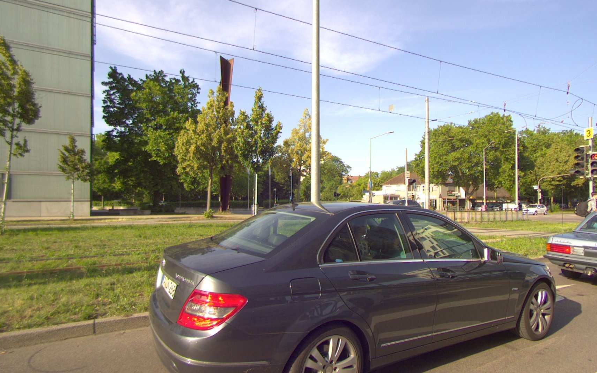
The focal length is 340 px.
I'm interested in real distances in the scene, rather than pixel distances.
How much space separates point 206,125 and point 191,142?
1.88m

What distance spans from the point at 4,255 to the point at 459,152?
192 ft

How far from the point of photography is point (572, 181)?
187 ft

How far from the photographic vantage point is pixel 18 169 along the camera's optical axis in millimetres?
28964

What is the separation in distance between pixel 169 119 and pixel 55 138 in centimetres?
1028

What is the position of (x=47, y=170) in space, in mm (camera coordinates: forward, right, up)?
(30054, -22361, 1391)

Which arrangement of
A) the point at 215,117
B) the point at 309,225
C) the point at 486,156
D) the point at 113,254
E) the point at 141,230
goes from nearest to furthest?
the point at 309,225 → the point at 113,254 → the point at 141,230 → the point at 215,117 → the point at 486,156

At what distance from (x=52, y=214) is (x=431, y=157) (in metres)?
53.1

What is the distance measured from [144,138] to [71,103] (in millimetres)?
7287

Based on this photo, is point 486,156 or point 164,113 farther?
point 486,156

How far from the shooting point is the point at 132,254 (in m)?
8.06

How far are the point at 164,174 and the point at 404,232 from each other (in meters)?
39.6

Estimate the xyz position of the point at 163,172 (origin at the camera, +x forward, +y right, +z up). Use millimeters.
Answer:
(38456, -15348, 1450)

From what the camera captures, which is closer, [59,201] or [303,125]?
[59,201]

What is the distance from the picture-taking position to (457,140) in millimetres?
56575

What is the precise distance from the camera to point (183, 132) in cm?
3066

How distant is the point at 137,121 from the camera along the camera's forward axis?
41551 mm

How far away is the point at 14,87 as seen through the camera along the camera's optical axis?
1212 centimetres

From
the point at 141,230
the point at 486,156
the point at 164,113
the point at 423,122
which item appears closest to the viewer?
the point at 141,230

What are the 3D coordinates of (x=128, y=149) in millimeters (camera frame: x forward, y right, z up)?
(35305, -17703, 3716)

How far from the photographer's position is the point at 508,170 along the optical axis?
5663 centimetres

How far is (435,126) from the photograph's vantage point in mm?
58803

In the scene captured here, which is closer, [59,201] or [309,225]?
[309,225]
